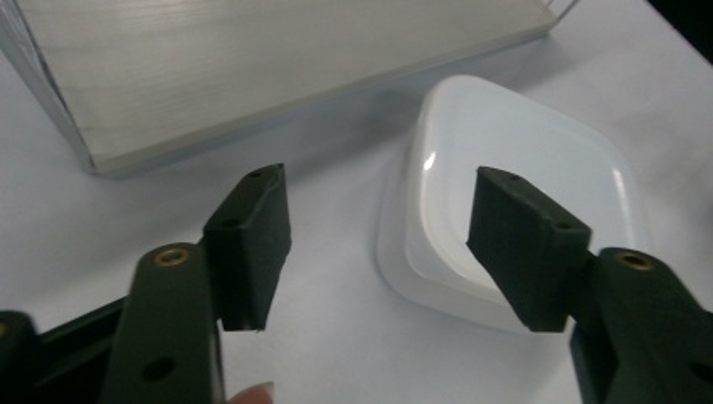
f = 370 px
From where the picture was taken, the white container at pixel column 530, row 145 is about 0.179 meters away.
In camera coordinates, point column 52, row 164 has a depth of 0.169 meters.
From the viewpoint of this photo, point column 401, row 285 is 0.182 meters away.
